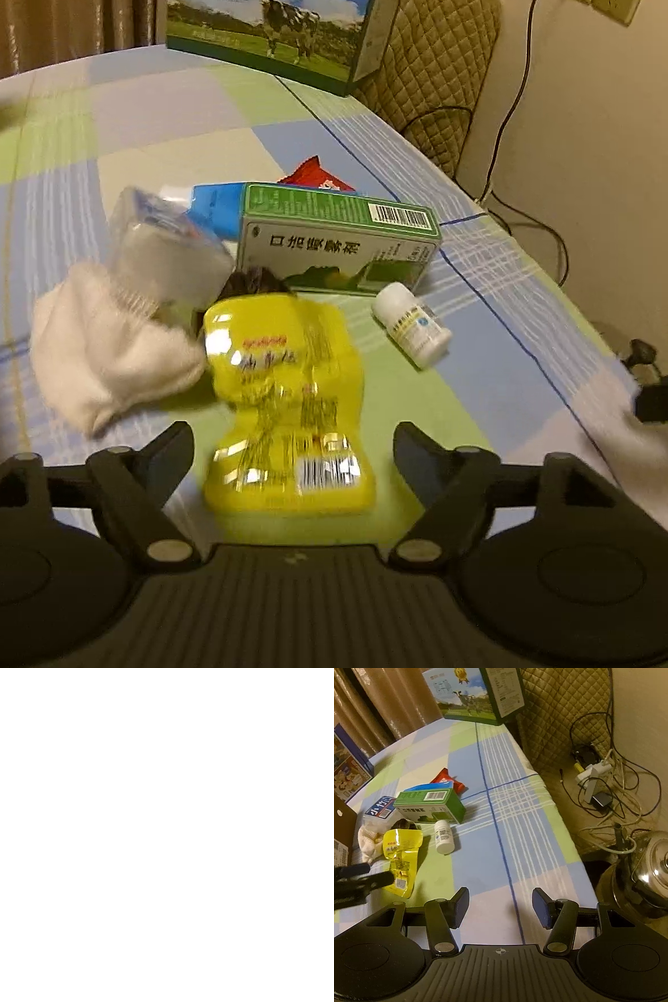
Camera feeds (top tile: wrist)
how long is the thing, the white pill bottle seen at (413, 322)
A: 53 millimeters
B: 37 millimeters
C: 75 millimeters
A
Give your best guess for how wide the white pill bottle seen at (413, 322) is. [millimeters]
28 millimeters
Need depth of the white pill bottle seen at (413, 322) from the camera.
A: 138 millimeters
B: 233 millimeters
B
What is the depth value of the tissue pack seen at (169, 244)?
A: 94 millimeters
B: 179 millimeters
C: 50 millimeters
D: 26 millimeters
B
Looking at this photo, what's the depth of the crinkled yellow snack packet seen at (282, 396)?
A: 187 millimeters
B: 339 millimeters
A
